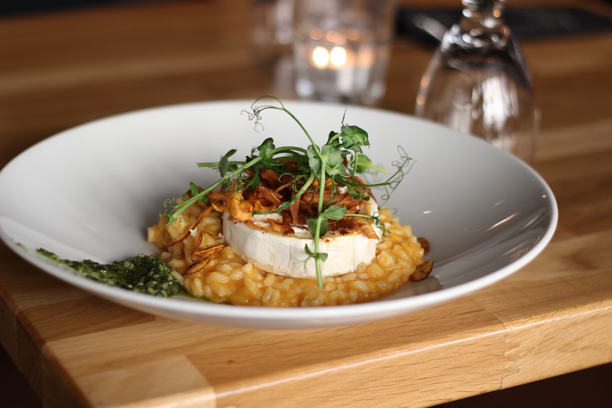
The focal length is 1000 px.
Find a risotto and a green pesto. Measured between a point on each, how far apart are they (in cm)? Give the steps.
Risotto: at (270, 286), depth: about 44.4 cm
Green pesto: at (128, 273), depth: about 44.3 cm
Gap across the image: about 6.4 cm
Depth gap = 44.4 - 44.3 = 0.1 cm
Total distance = sqrt(gap across the image^2 + depth gap^2) = sqrt(6.4^2 + 0.1^2) = 6.4 cm
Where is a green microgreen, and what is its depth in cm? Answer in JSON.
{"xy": [302, 174], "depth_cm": 45.8}
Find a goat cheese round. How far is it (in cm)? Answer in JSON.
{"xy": [294, 251], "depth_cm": 44.4}
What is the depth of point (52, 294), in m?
0.44
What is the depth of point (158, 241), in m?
0.48
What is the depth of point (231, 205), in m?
0.45
